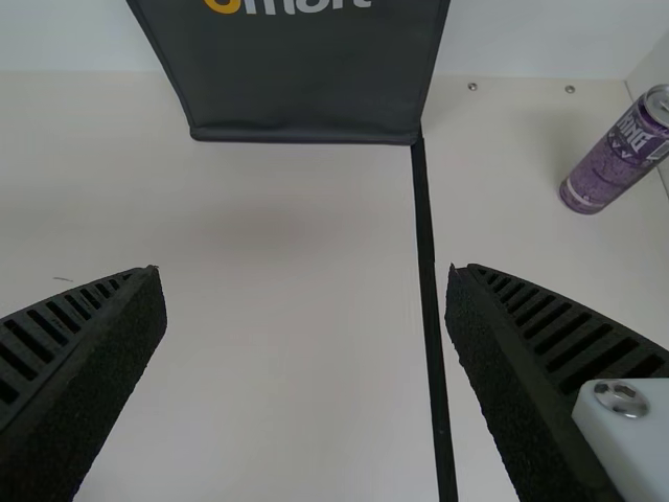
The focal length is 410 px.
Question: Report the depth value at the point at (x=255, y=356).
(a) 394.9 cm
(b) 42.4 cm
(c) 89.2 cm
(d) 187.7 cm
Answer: b

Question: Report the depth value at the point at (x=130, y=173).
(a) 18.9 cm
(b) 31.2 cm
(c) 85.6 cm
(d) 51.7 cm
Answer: d

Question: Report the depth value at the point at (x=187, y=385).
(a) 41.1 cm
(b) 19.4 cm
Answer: a

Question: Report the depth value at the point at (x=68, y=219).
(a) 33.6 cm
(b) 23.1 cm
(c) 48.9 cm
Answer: c

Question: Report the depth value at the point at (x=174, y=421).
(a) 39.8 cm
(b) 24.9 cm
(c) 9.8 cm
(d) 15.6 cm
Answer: a

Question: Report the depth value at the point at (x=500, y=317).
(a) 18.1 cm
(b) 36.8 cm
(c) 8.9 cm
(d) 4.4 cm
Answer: c

